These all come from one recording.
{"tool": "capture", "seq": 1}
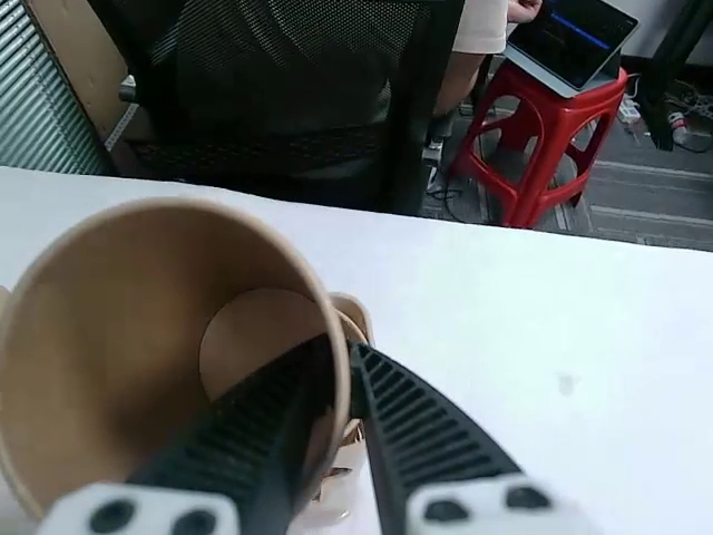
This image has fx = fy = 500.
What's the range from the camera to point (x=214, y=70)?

Point (x=214, y=70) is at a depth of 59.6 centimetres.

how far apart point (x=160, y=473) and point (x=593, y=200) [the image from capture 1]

Point (x=160, y=473) and point (x=593, y=200) are 170.5 centimetres apart.

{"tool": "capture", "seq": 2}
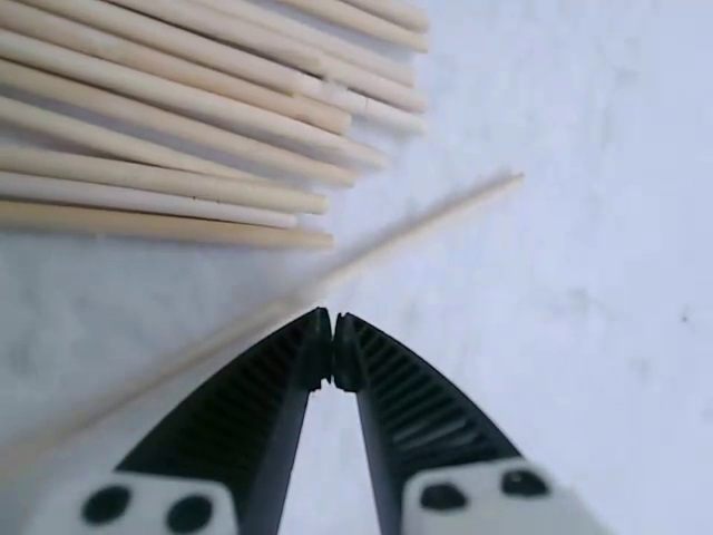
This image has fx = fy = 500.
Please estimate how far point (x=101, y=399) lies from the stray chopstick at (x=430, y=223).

The stray chopstick at (x=430, y=223) lies at a distance from point (x=101, y=399) of about 12.3 centimetres.

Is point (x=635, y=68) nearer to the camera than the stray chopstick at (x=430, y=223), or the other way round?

The nearer to the camera, of the stray chopstick at (x=430, y=223) and point (x=635, y=68), is the stray chopstick at (x=430, y=223).

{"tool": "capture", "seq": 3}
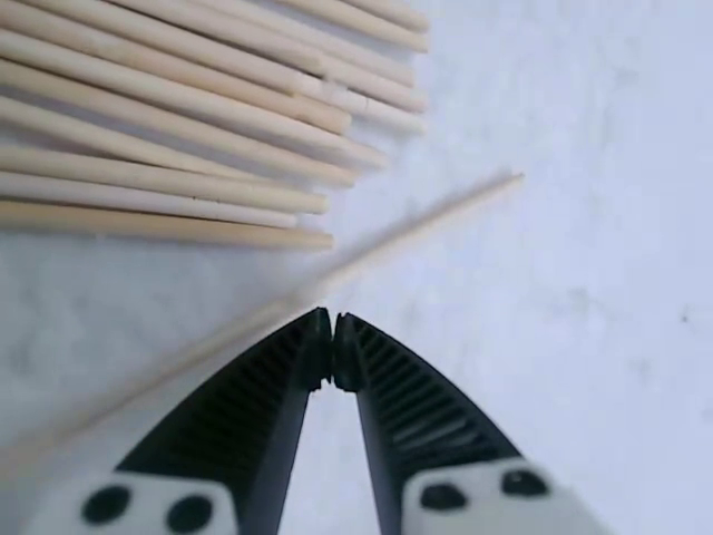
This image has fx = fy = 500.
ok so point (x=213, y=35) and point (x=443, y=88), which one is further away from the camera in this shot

In this photo, of point (x=213, y=35) and point (x=443, y=88), the more distant one is point (x=443, y=88).

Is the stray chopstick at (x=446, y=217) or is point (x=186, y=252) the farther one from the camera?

Of the stray chopstick at (x=446, y=217) and point (x=186, y=252), the one sitting further away is the stray chopstick at (x=446, y=217).

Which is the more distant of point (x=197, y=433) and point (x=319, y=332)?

Of point (x=197, y=433) and point (x=319, y=332), the camera is farther from point (x=319, y=332).

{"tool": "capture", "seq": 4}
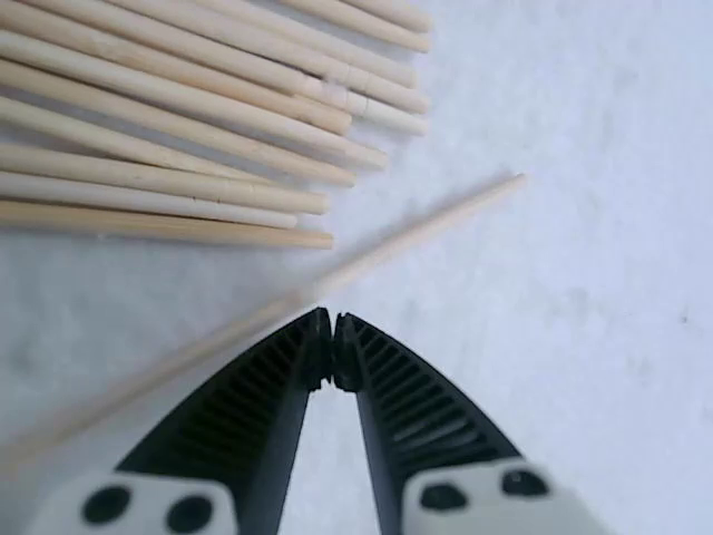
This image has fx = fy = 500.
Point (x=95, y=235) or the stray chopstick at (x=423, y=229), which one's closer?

Depth-wise, of the stray chopstick at (x=423, y=229) and point (x=95, y=235), the nearer is point (x=95, y=235).

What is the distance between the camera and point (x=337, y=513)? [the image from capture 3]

From the lens, point (x=337, y=513) is about 17.5 centimetres away.

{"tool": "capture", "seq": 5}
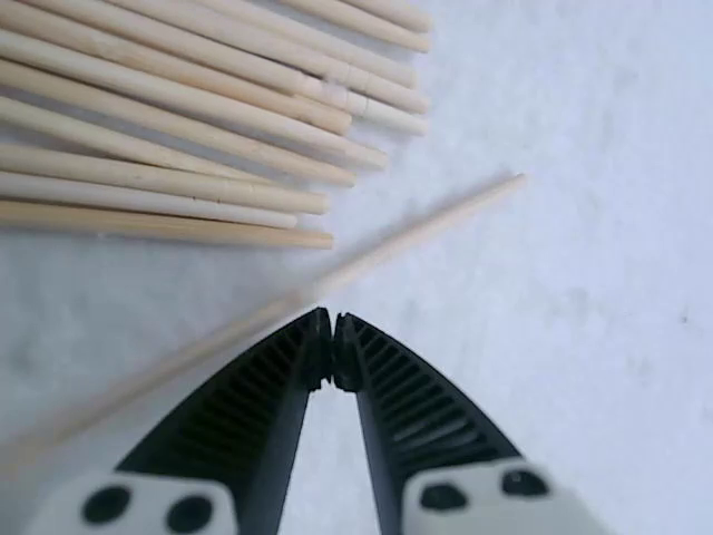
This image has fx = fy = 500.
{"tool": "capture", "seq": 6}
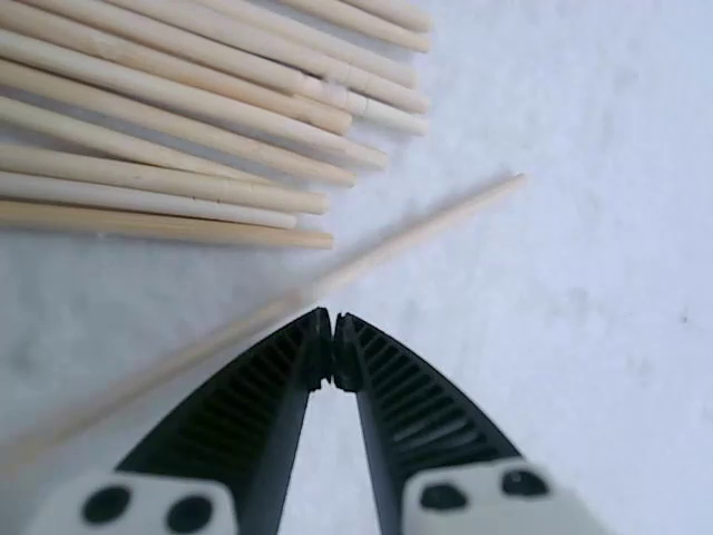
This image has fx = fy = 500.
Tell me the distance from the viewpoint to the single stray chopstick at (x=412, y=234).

The camera is separated from the single stray chopstick at (x=412, y=234) by 18.7 centimetres.

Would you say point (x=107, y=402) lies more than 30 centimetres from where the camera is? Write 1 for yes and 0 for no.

0

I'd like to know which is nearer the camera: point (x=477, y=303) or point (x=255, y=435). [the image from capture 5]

Between point (x=477, y=303) and point (x=255, y=435), the one more in the foreground is point (x=255, y=435).

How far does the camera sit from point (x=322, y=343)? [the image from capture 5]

The estimated depth of point (x=322, y=343) from the camera is 13.2 centimetres.

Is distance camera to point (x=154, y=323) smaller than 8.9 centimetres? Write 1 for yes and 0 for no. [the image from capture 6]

0

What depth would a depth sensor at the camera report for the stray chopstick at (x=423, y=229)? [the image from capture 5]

Looking through the camera, the stray chopstick at (x=423, y=229) is about 18.8 centimetres away.

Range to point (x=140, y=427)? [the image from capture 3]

From where the picture was taken, point (x=140, y=427) is about 15.2 centimetres away.

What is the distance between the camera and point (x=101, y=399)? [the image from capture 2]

The distance between the camera and point (x=101, y=399) comes out to 14.9 centimetres.

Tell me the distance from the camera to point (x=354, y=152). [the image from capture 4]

In camera coordinates, point (x=354, y=152) has a depth of 17.6 centimetres.

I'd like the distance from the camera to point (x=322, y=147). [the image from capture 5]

The depth of point (x=322, y=147) is 17.3 centimetres.

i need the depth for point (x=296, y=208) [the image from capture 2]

Along the camera's viewing axis, point (x=296, y=208) is 16.6 centimetres out.

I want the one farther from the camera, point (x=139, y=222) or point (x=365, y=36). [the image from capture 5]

Between point (x=139, y=222) and point (x=365, y=36), the greater distance from the camera belongs to point (x=365, y=36).

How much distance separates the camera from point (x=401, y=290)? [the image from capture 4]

Judging by eye, point (x=401, y=290) is 18.5 centimetres from the camera.

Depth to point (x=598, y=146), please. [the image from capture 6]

Point (x=598, y=146) sits 21.4 centimetres from the camera.

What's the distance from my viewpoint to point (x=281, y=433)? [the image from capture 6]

Point (x=281, y=433) lies at roughly 10.0 centimetres from the camera.

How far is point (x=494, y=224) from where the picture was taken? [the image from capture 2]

In camera coordinates, point (x=494, y=224) has a depth of 19.9 centimetres.

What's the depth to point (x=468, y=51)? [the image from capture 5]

The estimated depth of point (x=468, y=51) from the camera is 19.7 centimetres.

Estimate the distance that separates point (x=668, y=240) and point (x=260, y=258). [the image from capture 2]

A string stretched from point (x=668, y=240) to point (x=260, y=258) would measure 18.4 centimetres.

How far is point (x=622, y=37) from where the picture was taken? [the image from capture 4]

Seen from the camera, point (x=622, y=37) lies at a depth of 22.1 centimetres.

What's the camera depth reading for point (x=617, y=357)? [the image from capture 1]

In camera coordinates, point (x=617, y=357) has a depth of 42.8 centimetres.

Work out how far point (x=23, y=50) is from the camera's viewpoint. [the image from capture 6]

The depth of point (x=23, y=50) is 14.0 centimetres.

